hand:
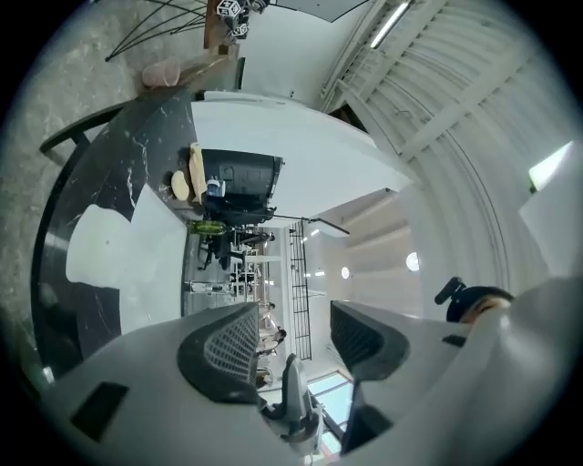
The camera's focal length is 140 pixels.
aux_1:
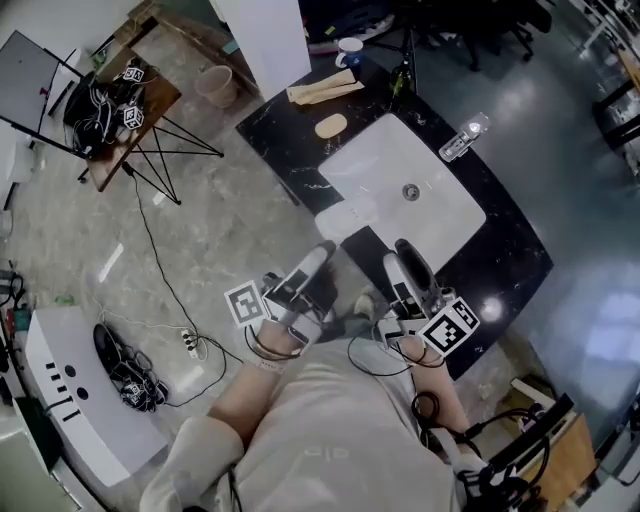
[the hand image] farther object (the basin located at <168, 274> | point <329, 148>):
point <329, 148>
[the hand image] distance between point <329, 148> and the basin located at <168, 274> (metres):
1.15
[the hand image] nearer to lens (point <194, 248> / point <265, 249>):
point <194, 248>
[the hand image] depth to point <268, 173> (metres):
1.30
